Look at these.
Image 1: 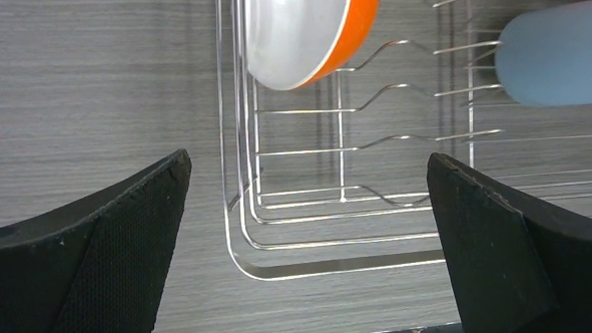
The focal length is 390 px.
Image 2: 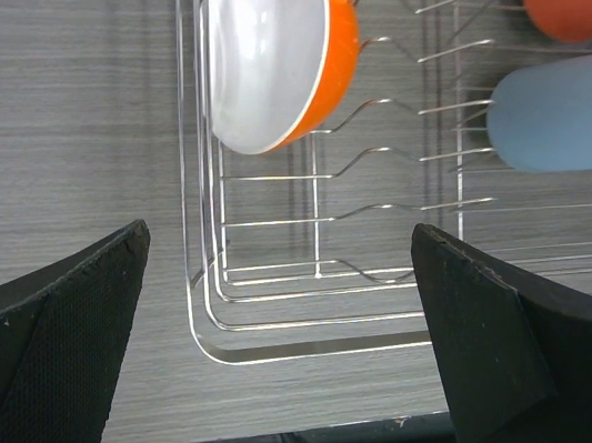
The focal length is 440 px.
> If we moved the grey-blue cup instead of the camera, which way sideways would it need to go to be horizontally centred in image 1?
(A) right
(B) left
(B)
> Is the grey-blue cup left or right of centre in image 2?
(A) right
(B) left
(A)
